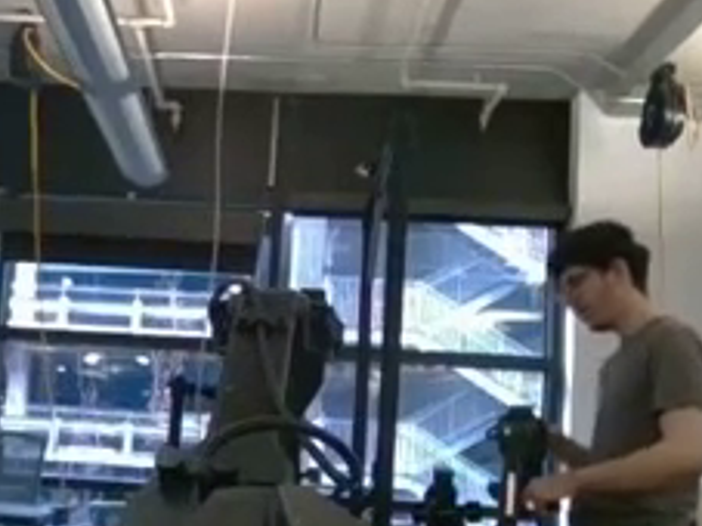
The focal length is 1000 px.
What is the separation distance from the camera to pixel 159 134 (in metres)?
4.818

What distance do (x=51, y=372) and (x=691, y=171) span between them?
287.8 cm

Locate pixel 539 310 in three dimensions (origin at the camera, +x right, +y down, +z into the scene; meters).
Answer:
(0.823, 0.224, 4.687)

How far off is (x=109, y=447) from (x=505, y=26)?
2.495 m

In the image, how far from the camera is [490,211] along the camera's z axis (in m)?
4.754

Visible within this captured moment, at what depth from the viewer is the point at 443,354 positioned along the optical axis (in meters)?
4.642

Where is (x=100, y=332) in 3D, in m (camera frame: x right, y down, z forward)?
(-1.191, 0.326, 4.645)

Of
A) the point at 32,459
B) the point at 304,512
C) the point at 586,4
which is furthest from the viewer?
the point at 32,459

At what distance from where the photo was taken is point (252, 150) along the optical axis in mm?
4839

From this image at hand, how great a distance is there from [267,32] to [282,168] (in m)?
0.698

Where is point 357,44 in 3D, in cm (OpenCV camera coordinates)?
(0.7, -92.0, 443.0)

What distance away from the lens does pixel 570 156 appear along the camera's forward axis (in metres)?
4.638

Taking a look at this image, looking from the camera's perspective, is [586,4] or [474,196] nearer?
[586,4]

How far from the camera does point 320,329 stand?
2.373ft

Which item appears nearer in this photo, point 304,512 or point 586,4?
point 304,512

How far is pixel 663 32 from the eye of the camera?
4.118 m

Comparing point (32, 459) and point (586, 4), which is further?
point (32, 459)

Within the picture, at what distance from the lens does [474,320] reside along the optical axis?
468.1 cm

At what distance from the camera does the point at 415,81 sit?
467.8 cm

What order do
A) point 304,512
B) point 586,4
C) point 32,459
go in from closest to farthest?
point 304,512 → point 586,4 → point 32,459

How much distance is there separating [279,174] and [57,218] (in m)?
1.096

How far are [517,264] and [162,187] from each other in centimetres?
168.8

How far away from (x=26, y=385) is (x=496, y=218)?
7.603 ft
